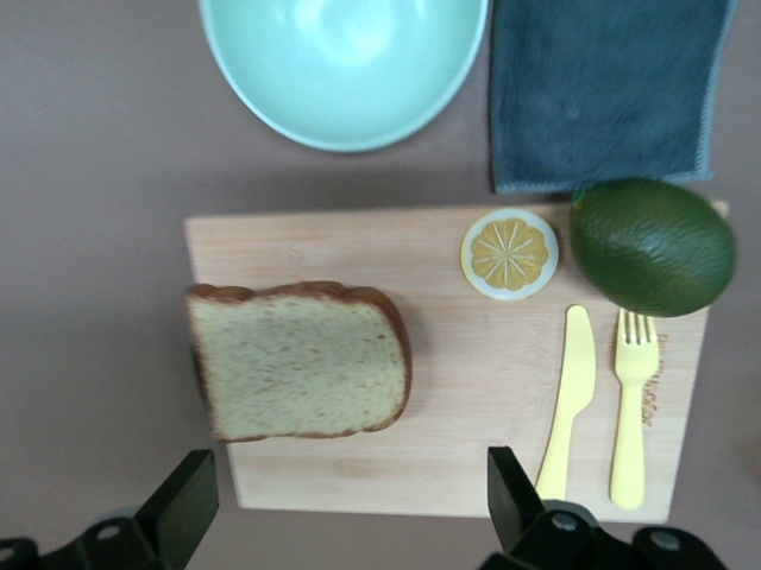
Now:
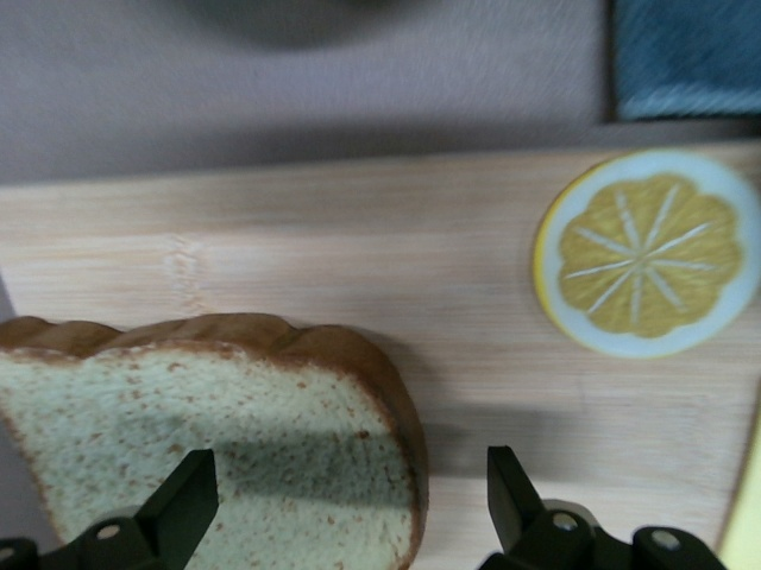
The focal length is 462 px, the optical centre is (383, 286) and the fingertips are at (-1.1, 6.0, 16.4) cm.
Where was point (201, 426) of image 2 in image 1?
[301, 336]
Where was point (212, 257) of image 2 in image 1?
[307, 253]
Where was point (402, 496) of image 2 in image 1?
[399, 369]
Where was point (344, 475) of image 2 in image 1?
[371, 359]
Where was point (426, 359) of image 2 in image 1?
[411, 303]
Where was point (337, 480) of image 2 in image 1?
[367, 362]
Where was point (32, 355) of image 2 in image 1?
[217, 300]
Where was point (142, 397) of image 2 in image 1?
[272, 321]
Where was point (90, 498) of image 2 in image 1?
[235, 380]
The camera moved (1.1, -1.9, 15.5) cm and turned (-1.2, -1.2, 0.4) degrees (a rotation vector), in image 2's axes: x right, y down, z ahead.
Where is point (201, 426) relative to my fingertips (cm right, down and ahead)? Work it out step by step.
In image 1: (301, 336)
Lens distortion: small
Without the rotation = (301, 336) rotated by (1.2, 1.2, -0.4) degrees = (311, 327)
Shift in x = 311 - 201 = 110 px
Pixels from centre = 311 - 383 = -72 px
Depth = (focal length * move right - pixels from centre * move ahead) / shift = (462 * 1.1 - (-72) * 15.5) / 110 = (508.2 - (-1116)) / 110 = 1624.2 / 110 = 14.8 cm
Right of the camera = (x - centre x) * depth / focal length = (201 - 383) * 14.8 / 462 = -5.8 cm
Down from the camera = (y - centre y) * depth / focal length = (426 - 286) * 14.8 / 462 = 4.5 cm
Offset = (right, down, depth) - fingertips = (-5.8, 4.5, 14.8) - (-1.1, 6.0, 16.4) = (-4.7, -1.5, -1.6) cm
Between the fingers? maybe
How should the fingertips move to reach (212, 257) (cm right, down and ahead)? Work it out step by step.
In image 1: (307, 253)
Lens distortion: small
Without the rotation = (307, 253) rotated by (1.2, 1.2, -0.4) degrees = (317, 244)
Shift in x = 317 - 212 = 105 px
Pixels from centre = 317 - 383 = -66 px
Depth = (focal length * move right - pixels from centre * move ahead) / shift = (462 * 1.1 - (-66) * 15.5) / 105 = (508.2 - (-1023)) / 105 = 1531.2 / 105 = 14.6 cm
Right of the camera = (x - centre x) * depth / focal length = (212 - 383) * 14.6 / 462 = -5.4 cm
Down from the camera = (y - centre y) * depth / focal length = (257 - 286) * 14.6 / 462 = -0.9 cm
Offset = (right, down, depth) - fingertips = (-5.4, -0.9, 14.6) - (-1.1, 6.0, 16.4) = (-4.3, -6.9, -1.8) cm
Between the fingers? no
